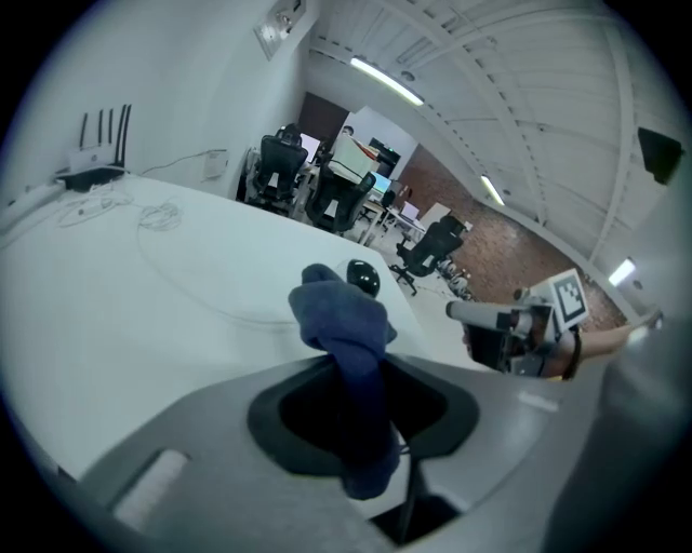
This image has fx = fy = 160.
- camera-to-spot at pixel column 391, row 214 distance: 2.5 m
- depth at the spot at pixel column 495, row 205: 3.5 m
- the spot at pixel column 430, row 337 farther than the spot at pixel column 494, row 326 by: 1.5 m
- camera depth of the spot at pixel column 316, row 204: 1.5 m
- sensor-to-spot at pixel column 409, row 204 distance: 2.5 m
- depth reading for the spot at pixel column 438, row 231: 1.6 m
